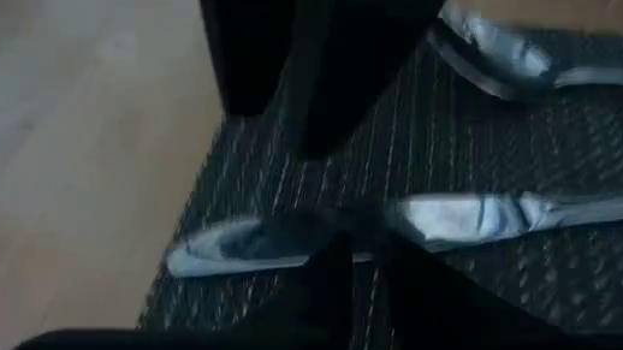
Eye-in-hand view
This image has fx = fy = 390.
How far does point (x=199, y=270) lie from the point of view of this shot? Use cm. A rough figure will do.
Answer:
Looks like 13 cm.
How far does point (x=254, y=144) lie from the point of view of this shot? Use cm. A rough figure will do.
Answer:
Roughly 15 cm.
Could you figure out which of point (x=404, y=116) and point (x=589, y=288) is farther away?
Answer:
Point (x=404, y=116).
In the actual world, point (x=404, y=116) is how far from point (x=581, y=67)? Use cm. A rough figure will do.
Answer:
Around 8 cm.
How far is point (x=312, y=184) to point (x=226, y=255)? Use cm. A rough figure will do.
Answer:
I get 4 cm.
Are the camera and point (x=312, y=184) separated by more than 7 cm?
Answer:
yep
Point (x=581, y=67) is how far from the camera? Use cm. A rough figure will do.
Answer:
That's 16 cm.
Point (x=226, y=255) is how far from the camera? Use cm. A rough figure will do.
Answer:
Close to 13 cm.
